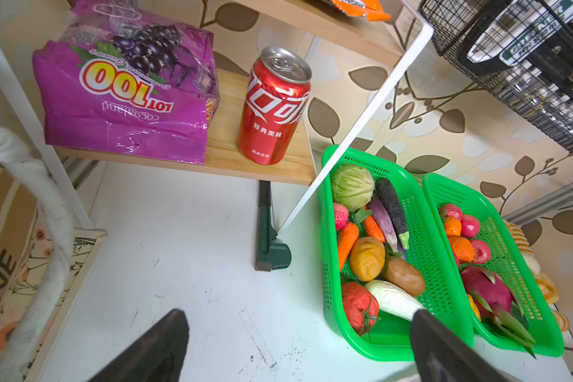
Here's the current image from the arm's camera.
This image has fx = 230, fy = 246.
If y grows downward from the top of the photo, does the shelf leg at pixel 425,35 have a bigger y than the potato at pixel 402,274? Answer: no
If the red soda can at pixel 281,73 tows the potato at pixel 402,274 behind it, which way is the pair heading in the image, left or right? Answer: left
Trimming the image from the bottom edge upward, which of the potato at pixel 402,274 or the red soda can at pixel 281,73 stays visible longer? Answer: the red soda can
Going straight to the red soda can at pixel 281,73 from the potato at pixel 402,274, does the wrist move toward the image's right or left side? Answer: left
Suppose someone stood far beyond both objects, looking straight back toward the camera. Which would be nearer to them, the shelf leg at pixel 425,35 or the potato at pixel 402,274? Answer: the potato
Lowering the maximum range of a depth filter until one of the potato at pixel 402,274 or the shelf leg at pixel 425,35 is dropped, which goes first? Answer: the potato
